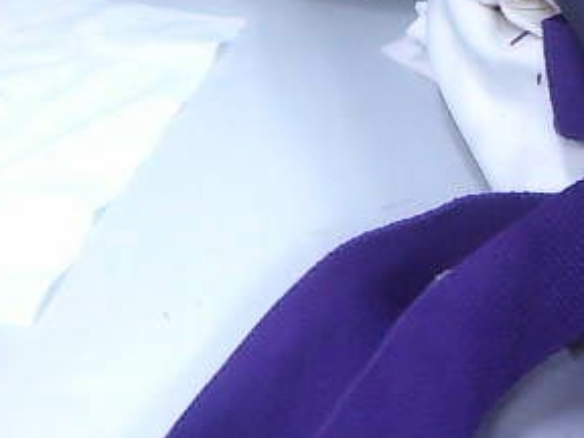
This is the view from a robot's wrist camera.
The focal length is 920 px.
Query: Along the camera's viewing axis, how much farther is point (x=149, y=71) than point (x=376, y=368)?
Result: 7 inches.
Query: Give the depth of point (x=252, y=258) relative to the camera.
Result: 12 inches.
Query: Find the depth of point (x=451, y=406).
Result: 8 inches.
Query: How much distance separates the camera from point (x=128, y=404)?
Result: 10 inches.
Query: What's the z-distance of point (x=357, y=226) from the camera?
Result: 12 inches.
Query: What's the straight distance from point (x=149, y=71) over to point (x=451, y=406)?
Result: 9 inches.
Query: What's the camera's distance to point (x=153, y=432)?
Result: 10 inches.
